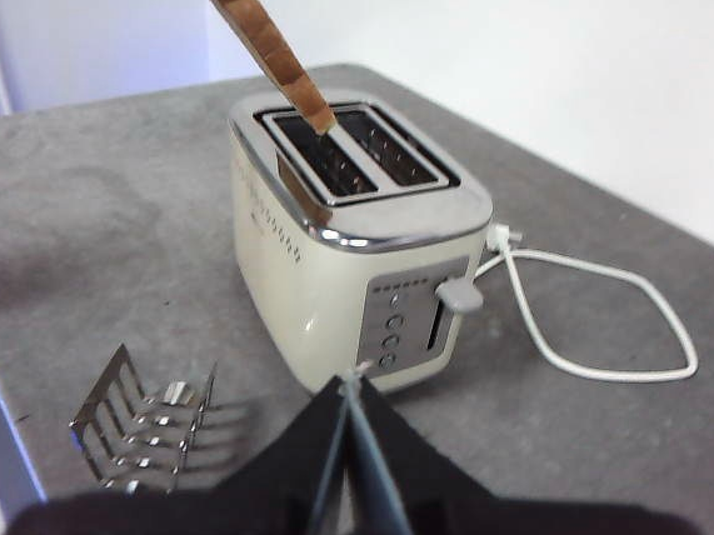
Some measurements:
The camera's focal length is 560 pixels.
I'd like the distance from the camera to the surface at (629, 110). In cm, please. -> 76.4 cm.
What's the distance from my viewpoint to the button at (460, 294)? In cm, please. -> 39.4 cm.
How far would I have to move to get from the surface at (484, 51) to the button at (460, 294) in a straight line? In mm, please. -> 645 mm.
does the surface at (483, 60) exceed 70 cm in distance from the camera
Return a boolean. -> True
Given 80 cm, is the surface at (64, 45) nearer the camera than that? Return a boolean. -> False
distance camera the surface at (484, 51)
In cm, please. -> 91.0 cm.
